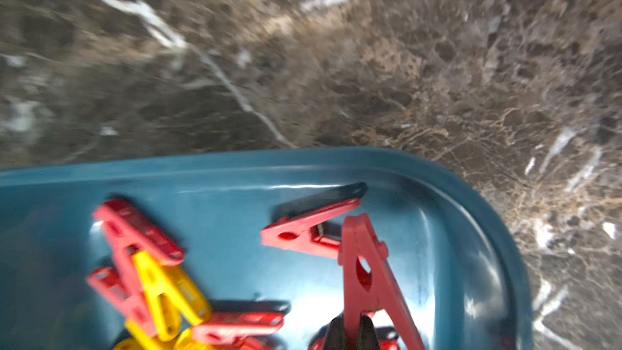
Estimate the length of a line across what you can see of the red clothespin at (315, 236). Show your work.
Physical size ≈ 2.3 cm
Opposite edges: (309, 213), (321, 256)
Size in pixels = √((321 - 309)² + (256 - 213)²) = 45 px
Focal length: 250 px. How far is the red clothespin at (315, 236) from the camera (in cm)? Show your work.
Depth = focal length · physical size / size in pixels = 250 · 2.3 / 45 = 12.8 cm
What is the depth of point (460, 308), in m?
0.126
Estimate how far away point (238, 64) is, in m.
0.142
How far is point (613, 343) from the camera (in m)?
0.135
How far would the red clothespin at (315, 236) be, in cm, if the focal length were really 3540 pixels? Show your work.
Depth = focal length · physical size / size in pixels = 3540 · 2.3 / 45 = 180.9 cm
